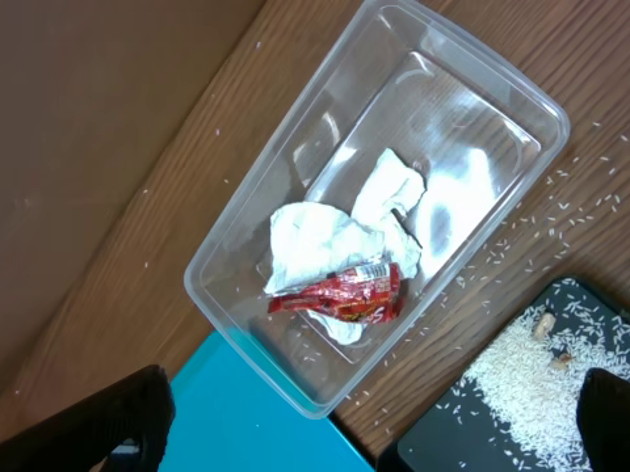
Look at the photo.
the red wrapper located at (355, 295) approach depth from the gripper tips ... 11 in
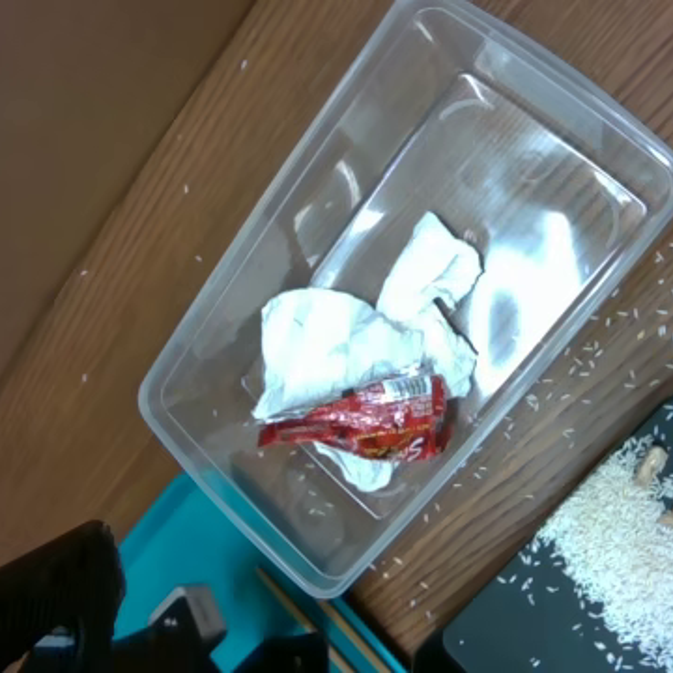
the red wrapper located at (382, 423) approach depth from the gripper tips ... 11 in
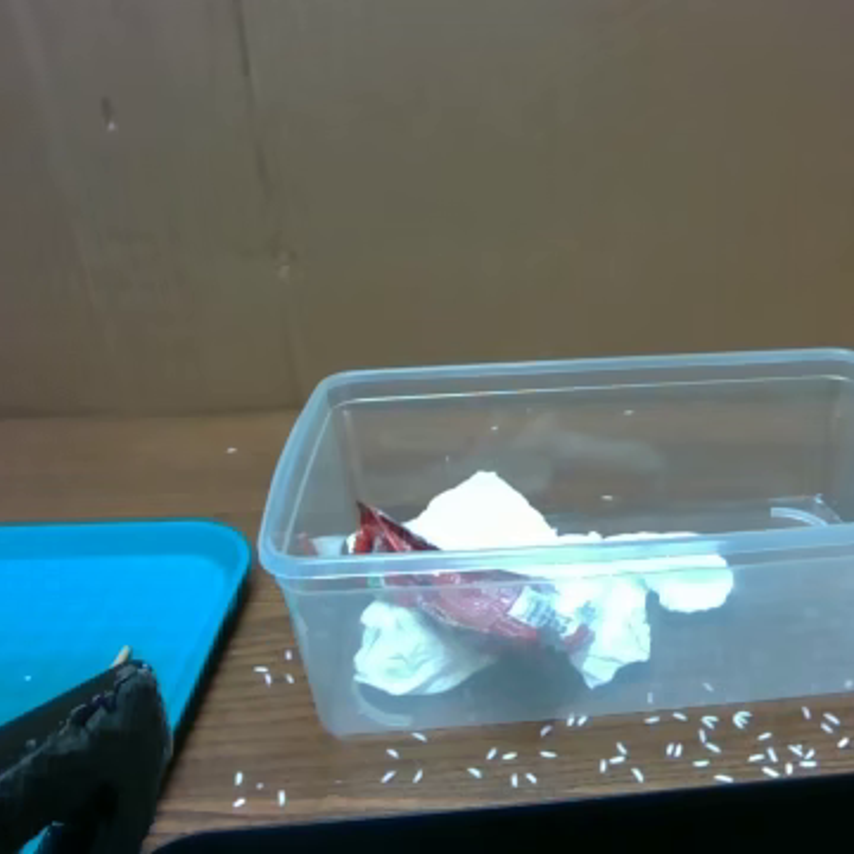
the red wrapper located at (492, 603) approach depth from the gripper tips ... 7 in
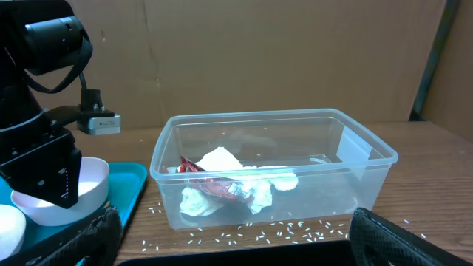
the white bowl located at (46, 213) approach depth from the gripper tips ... 6 in
